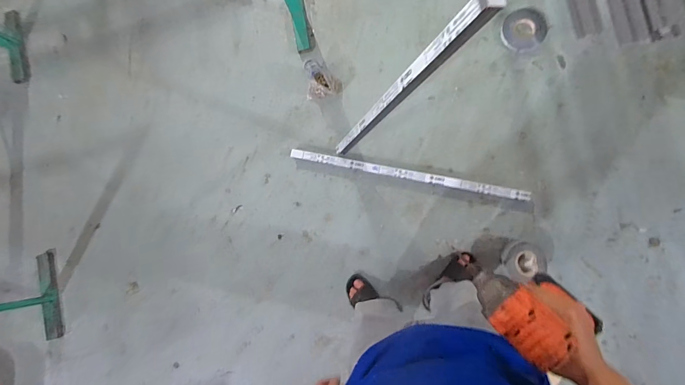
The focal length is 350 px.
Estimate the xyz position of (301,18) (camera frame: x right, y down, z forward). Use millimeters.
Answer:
(-173, -727, 1458)

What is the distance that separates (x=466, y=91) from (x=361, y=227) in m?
0.698

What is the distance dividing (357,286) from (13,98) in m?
1.773

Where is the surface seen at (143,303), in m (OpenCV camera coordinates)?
(-0.842, 0.471, 1.478)

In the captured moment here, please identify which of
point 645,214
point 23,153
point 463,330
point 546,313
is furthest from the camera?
point 23,153

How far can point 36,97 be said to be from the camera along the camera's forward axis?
1605mm

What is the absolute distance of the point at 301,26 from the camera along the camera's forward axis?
1469 millimetres

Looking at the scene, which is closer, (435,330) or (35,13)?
(435,330)

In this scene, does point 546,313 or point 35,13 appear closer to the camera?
point 546,313

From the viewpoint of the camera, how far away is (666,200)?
125.8 cm

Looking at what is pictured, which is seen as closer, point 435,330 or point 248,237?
point 435,330

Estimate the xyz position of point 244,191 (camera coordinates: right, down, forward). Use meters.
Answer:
(-0.424, -0.005, 1.504)

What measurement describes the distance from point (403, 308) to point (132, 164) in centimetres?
129.3

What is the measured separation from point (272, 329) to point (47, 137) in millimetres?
1334

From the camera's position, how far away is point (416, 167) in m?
1.437

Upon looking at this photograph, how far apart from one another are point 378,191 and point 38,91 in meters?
1.621

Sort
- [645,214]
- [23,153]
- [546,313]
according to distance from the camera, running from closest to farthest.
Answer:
[546,313], [645,214], [23,153]

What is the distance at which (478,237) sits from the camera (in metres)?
1.368

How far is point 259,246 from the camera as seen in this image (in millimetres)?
1482

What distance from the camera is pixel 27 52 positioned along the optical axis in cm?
162.2

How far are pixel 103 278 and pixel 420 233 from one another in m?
1.339

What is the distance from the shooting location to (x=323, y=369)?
1333 millimetres

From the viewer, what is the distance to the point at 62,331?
1.443 metres
